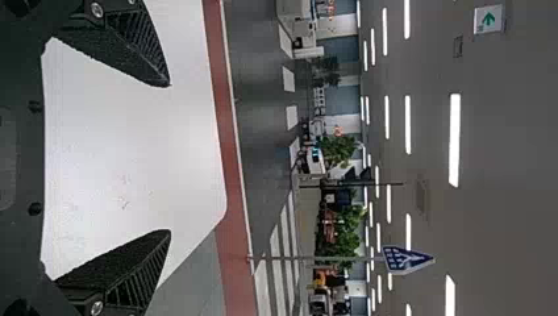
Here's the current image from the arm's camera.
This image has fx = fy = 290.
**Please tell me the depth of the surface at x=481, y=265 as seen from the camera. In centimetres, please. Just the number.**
337

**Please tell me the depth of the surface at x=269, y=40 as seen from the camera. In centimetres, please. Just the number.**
534

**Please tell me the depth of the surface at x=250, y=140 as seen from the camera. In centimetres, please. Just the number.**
381

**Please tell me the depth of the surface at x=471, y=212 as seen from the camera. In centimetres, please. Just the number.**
352

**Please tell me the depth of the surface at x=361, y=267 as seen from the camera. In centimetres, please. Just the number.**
1160

